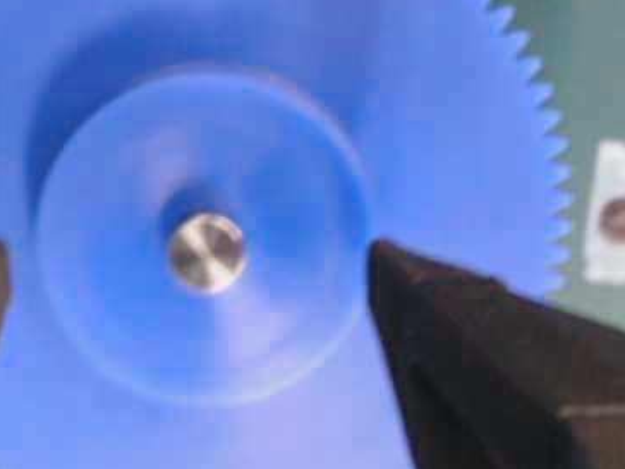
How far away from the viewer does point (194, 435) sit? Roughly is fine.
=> 19cm
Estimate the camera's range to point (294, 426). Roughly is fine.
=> 19cm
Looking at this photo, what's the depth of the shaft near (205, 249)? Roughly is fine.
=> 17cm
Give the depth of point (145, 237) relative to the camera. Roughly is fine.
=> 18cm
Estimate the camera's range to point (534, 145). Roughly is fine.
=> 19cm
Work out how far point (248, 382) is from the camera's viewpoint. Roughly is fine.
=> 18cm
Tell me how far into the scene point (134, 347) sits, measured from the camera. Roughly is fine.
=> 18cm
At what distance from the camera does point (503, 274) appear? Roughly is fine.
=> 19cm
